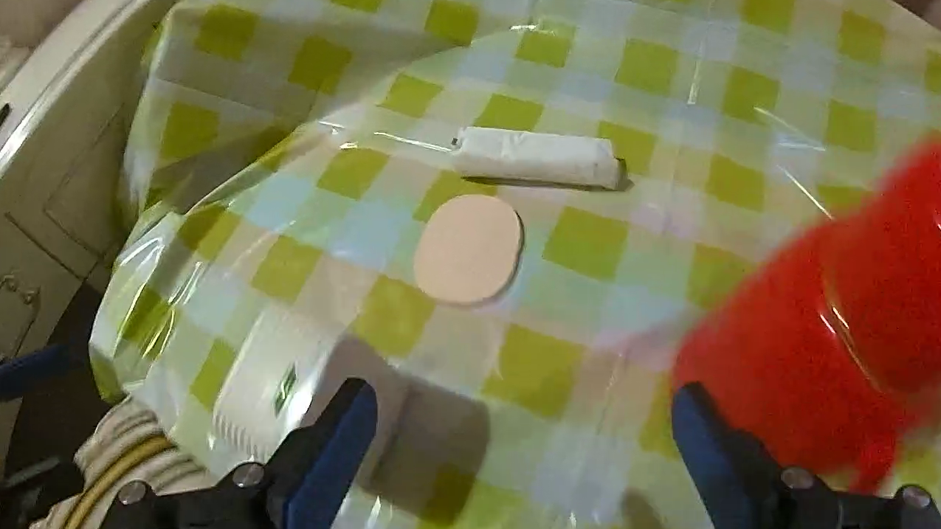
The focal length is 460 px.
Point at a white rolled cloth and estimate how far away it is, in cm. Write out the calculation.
Position in the image: (537, 160)
Opposite edges: (452, 152), (623, 167)
Apparent size = sqrt((623 - 452)^2 + (167 - 152)^2) = 172 px
Real size: about 14.1 cm
Distance = focal length * real size / apparent size = 460 * 14.1 / 172 = 37.7 cm
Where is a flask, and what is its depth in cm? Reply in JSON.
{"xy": [880, 311], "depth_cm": 12.2}
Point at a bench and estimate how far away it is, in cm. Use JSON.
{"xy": [740, 46], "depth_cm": 39.4}
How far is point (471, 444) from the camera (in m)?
0.277
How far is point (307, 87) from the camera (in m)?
0.414
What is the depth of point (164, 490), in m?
0.223
